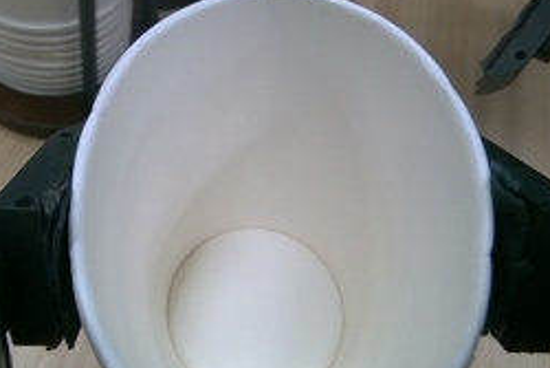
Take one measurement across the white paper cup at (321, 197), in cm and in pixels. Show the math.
Physical size ≈ 6.2 cm
Endpoints: (71, 197), (489, 197)
Apparent size = 489 − 71 = 418 px
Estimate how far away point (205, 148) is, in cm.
10.2
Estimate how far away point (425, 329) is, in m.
0.07
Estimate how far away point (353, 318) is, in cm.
10.7
